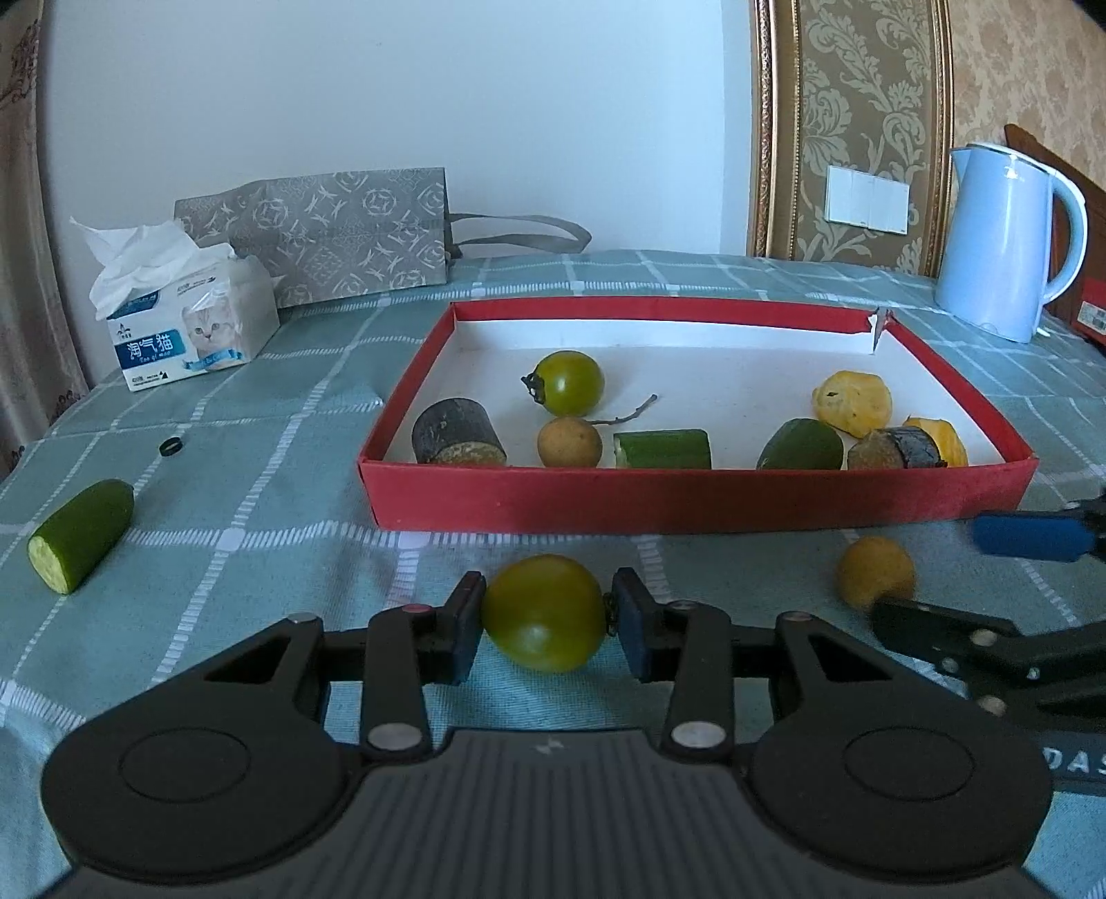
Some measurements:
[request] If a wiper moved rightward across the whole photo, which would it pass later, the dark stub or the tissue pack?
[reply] The dark stub
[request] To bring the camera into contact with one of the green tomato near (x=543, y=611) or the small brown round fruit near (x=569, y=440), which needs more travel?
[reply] The small brown round fruit
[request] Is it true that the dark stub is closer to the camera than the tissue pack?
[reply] Yes
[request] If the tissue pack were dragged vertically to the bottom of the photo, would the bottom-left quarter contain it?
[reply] Yes
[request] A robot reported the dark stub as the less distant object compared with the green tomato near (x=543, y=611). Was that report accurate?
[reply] No
